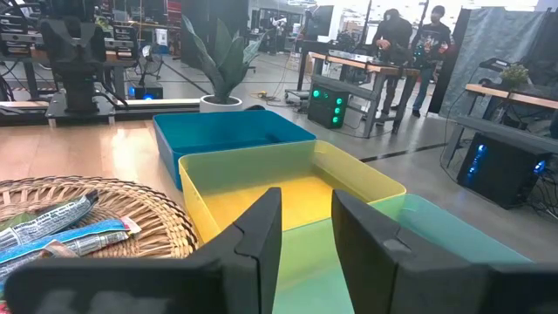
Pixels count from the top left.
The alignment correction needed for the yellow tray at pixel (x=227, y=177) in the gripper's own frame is 4 inches to the left and 5 inches down.
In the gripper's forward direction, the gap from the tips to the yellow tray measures 12 inches.
